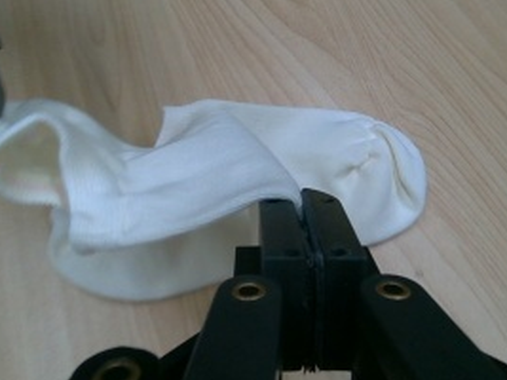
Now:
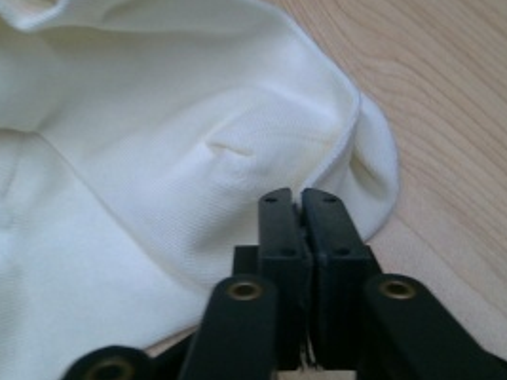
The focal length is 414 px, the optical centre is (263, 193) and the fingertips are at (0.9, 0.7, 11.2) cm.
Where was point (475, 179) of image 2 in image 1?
[464, 201]
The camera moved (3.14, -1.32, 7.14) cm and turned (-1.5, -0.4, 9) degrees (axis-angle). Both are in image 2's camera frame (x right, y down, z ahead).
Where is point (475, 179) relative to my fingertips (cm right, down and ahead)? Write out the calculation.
Same point in image 1: (464, 201)
Lens distortion: small
With the camera's turn undone = (464, 201) rotated by (1.5, 0.4, -9) degrees = (466, 158)
Shift in y = 158 - 179 = -21 px
Pixels from centre = 158 - 193 = -35 px
Depth = (focal length · move down - pixels from centre · move ahead) / shift = (414 · (-1.32) - (-35) · 7.14) / (-21) = (-546.48 - (-249.9)) / (-21) = -296.58 / (-21) = 14.1 cm
Right of the camera = (x - centre x) · depth / focal length = (475 - 263) · 14.1 / 414 = 7.2 cm
Down from the camera = (y - centre y) · depth / focal length = (179 - 193) · 14.1 / 414 = -0.5 cm
Offset = (right, down, depth) - fingertips = (7.2, -0.5, 14.1) - (0.9, 0.7, 11.2) = (6.3, -1.2, 2.9) cm
Between the fingers? no
